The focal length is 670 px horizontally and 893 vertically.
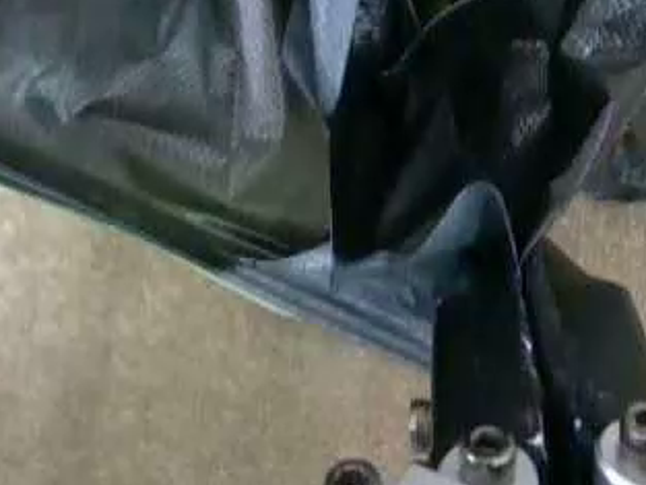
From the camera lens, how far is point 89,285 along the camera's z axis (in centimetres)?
45.9

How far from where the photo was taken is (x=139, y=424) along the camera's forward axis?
1.417 feet

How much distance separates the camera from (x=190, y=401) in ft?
1.402

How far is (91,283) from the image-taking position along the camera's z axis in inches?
18.07

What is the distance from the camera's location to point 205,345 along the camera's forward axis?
432mm

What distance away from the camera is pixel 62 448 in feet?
1.446

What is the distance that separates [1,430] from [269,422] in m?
0.170

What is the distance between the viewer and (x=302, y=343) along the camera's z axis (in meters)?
0.418

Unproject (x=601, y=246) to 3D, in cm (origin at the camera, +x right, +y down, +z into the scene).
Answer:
(16.9, 0.2, 38.5)

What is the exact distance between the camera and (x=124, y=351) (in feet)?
1.457

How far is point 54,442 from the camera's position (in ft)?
1.453

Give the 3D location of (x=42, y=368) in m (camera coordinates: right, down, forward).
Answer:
(-0.172, 0.059, 0.455)

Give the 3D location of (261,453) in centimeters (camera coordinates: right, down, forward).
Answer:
(-3.5, 9.4, 41.0)
